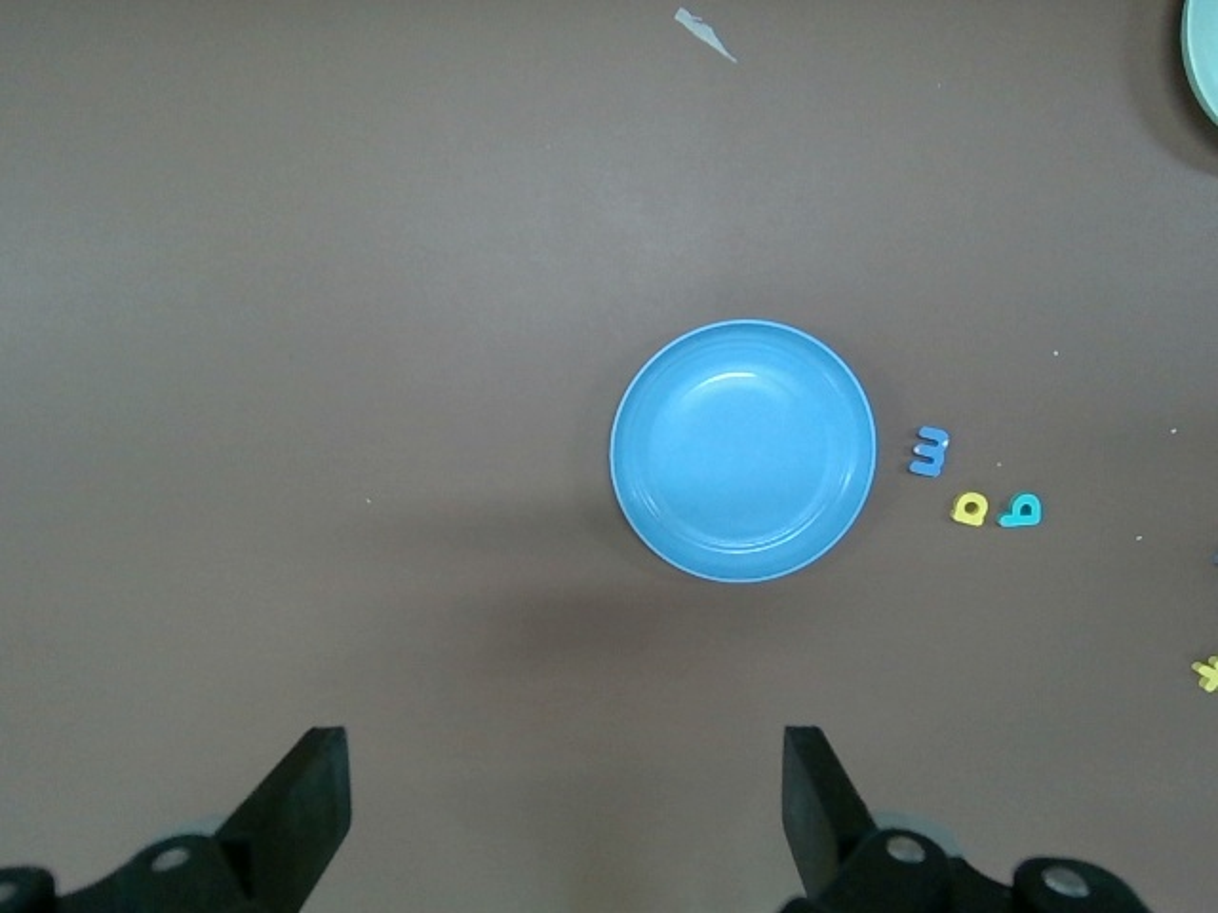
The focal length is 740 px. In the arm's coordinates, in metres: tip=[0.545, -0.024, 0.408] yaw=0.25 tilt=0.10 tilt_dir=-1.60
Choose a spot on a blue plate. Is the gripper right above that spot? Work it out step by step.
Blue plate: at (743, 447)
Spot straight below the gripper: (615, 450)
Gap right in the picture ≈ 0.097 m
Gap up in the picture ≈ -0.002 m
Picture right, in the arm's axes = (cos(yaw), sin(yaw)) = (cos(0.25), sin(0.25)) = (0.969, 0.247)
Picture up, in the arm's axes = (-sin(yaw), cos(yaw)) = (-0.247, 0.969)
Move = gap right × picture right + gap up × picture up = 0.097 × (0.969, 0.247) + (-0.002) × (-0.247, 0.969) = (0.094, 0.022) m
Target = tip + move = (0.545, -0.024) + (0.094, 0.022) = (0.639, -0.002) m
Length of the move = √(0.094² + 0.022²) = 0.097 m
Lined up (within 0.02 m)? 0.097 ≥ 0.02, so no
